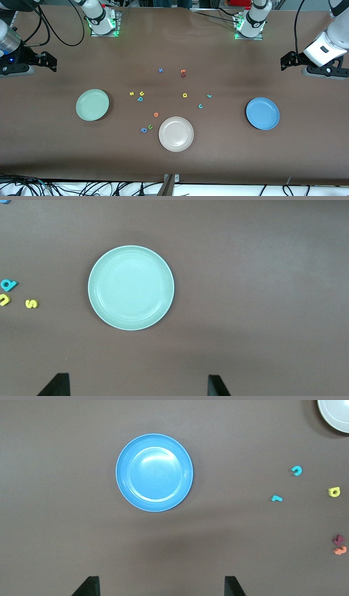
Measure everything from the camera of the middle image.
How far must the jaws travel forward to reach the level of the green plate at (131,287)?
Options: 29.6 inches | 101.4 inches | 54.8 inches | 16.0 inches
16.0 inches
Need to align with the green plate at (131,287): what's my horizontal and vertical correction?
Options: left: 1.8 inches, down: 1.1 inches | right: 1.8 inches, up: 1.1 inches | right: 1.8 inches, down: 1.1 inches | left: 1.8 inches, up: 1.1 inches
left: 1.8 inches, up: 1.1 inches
